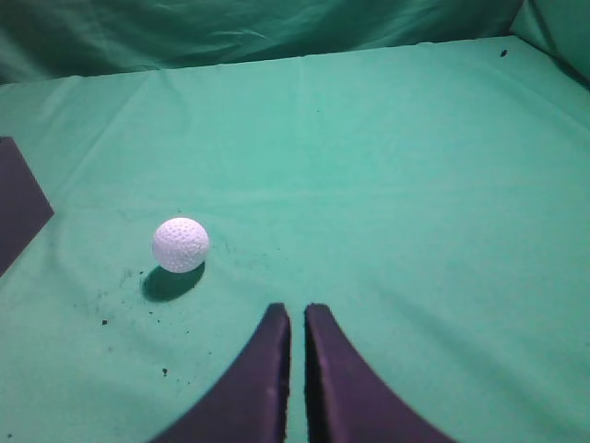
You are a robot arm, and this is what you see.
Input: What distance separates the point at (x=446, y=341) from the camera?
Options: 255 millimetres | 124 millimetres | 60 millimetres | 523 millimetres
Output: 255 millimetres
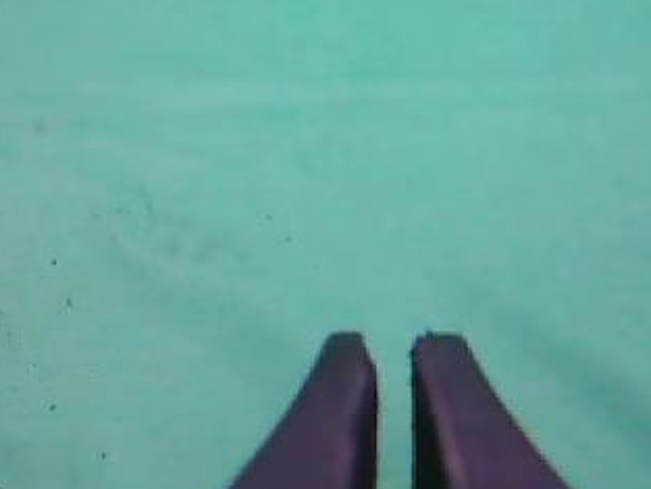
Input: What distance separates the point at (x=444, y=404) from the camera?
Options: 51 millimetres | 98 millimetres
Output: 98 millimetres
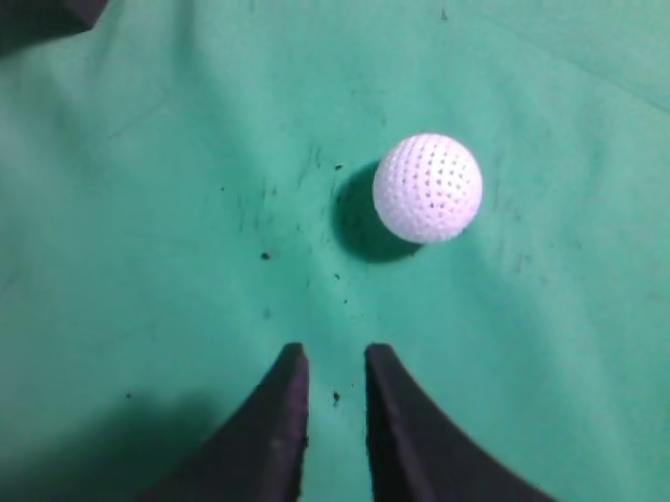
Input: What distance separates the point at (x=94, y=267) from the camera?
Options: 222 millimetres | 114 millimetres | 430 millimetres | 59 millimetres
Output: 222 millimetres
